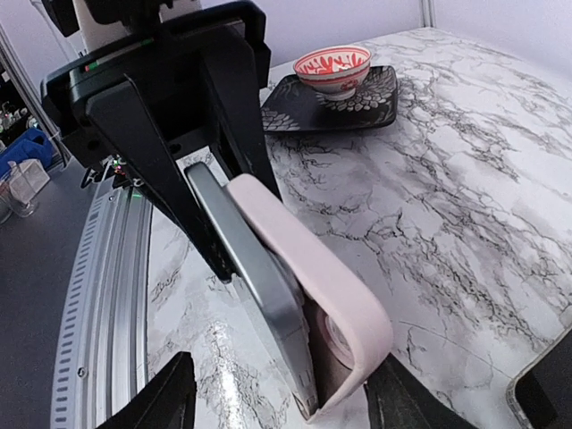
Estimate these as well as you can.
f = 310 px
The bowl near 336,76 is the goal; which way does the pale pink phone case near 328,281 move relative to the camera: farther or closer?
farther
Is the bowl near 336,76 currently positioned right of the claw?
yes
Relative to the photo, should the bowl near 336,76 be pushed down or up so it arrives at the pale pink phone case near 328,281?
down
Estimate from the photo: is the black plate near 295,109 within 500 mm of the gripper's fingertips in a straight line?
yes
